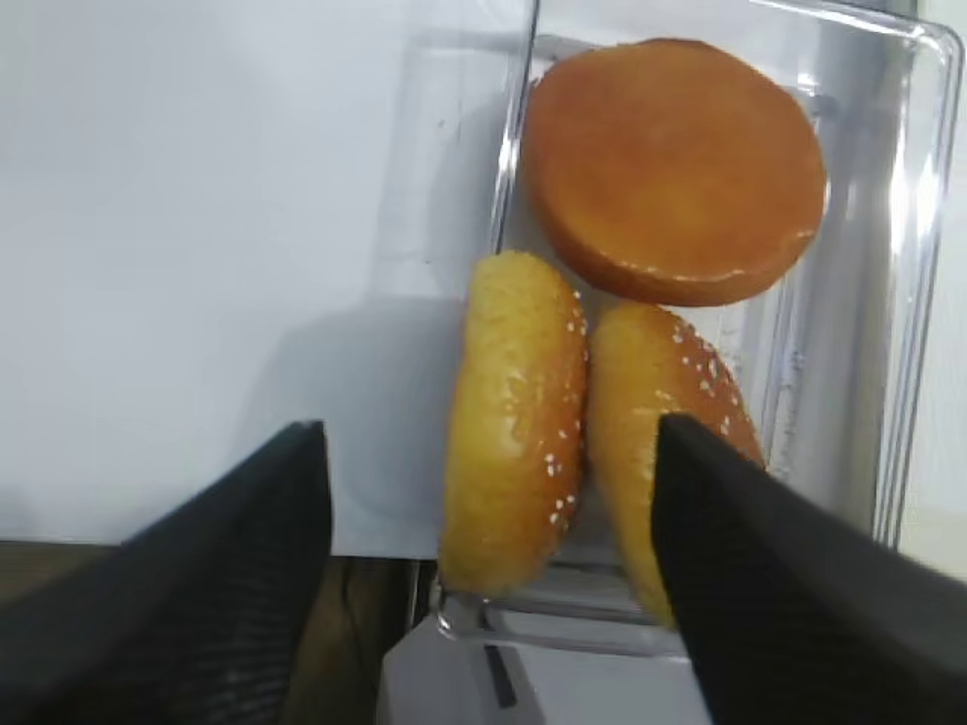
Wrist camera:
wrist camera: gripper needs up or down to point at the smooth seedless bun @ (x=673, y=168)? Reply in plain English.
Nudge it up.
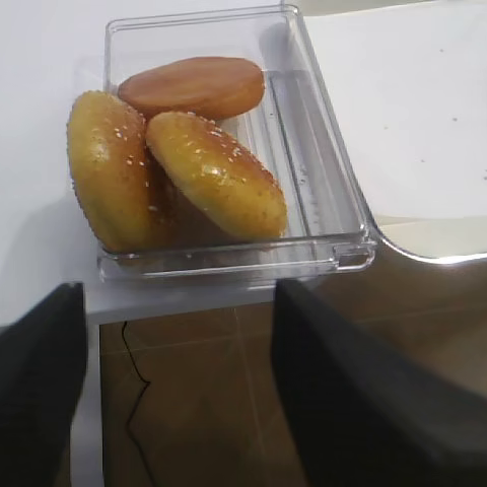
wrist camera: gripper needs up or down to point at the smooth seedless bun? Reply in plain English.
Nudge it up.
